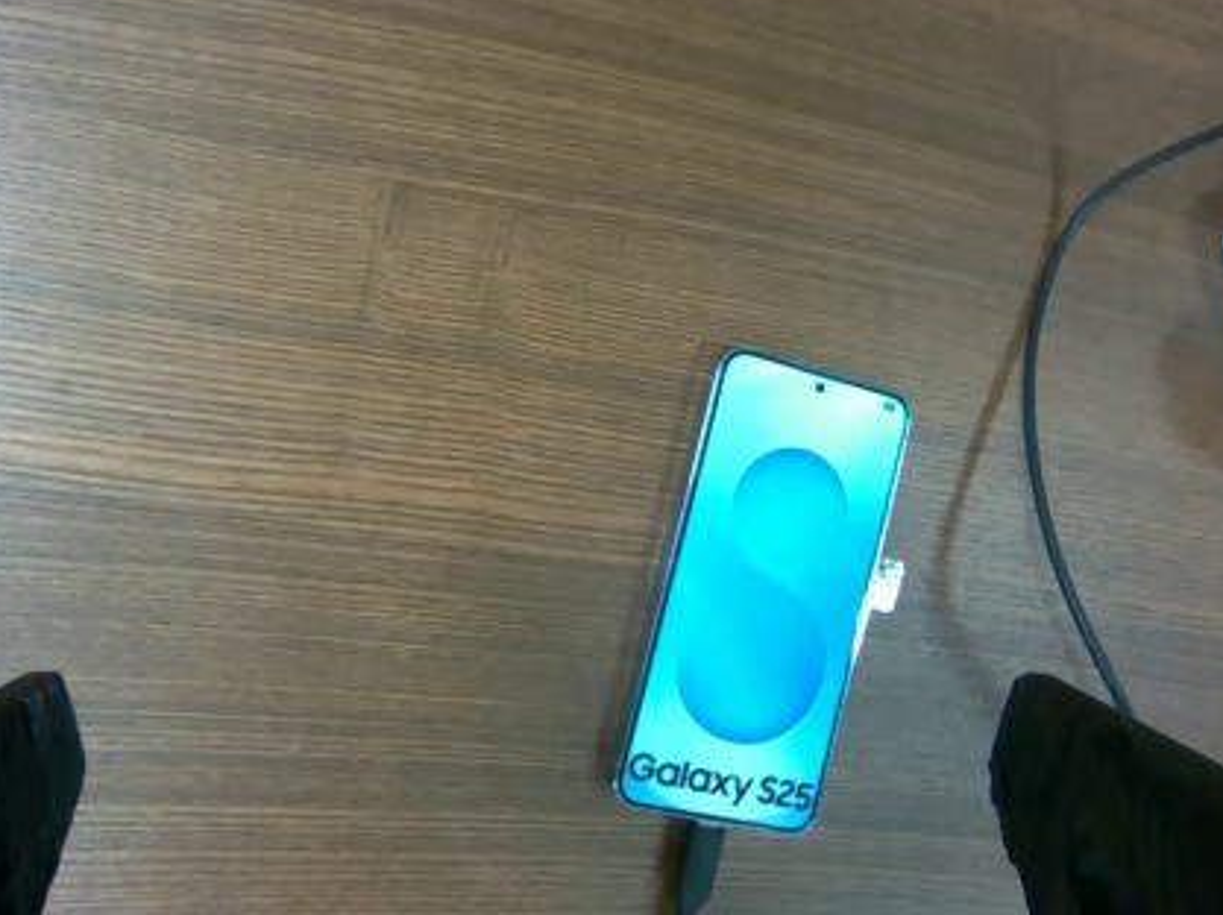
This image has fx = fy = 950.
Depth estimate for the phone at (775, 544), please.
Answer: Approximately 30.2 centimeters
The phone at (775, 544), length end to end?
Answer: Approximately 14.4 centimeters
